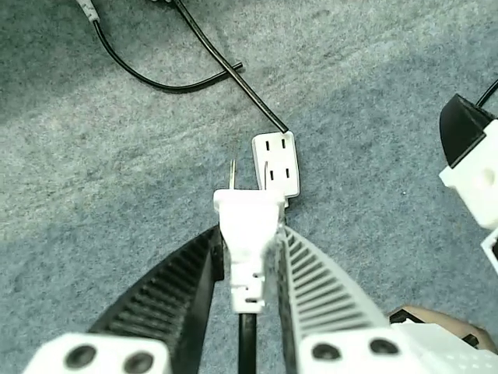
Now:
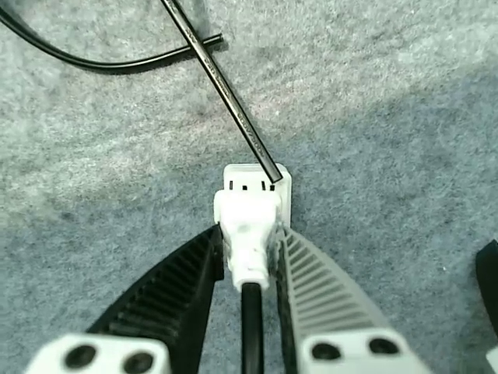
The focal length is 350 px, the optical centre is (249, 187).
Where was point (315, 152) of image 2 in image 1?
[304, 124]
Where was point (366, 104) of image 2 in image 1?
[328, 92]
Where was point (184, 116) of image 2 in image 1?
[224, 112]
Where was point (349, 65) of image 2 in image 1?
[314, 72]
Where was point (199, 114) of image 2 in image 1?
[233, 110]
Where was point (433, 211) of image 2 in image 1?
[386, 154]
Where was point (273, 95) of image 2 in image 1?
[274, 94]
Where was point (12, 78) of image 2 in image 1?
[126, 101]
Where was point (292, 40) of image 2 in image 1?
[280, 62]
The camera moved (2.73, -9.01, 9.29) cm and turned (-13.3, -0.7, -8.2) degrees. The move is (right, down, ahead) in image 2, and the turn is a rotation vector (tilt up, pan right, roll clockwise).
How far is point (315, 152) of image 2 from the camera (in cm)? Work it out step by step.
In image 1: (304, 124)
Lens distortion: small
Corrected for the turn = (304, 124) rotated by (13.3, 0.7, 8.2) degrees = (328, 45)
Shift in y = 45 - 152 = -107 px
Pixels from centre = 45 - 187 = -142 px
Depth = (focal length × move down - pixels from centre × move ahead) / shift = (350 × (-9.01) - (-142) × 9.29) / (-107) = (-3153.5 - (-1319.18)) / (-107) = -1834.32 / (-107) = 17.1 cm
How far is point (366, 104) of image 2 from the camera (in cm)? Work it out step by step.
In image 1: (328, 92)
Lens distortion: small
Corrected for the turn = (328, 92) rotated by (13.3, 0.7, 8.2) degrees = (360, 11)
Shift in y = 11 - 104 = -93 px
Pixels from centre = 11 - 187 = -176 px
Depth = (focal length × move down - pixels from centre × move ahead) / shift = (350 × (-9.01) - (-176) × 9.29) / (-93) = (-3153.5 - (-1635.04)) / (-93) = -1518.46 / (-93) = 16.3 cm
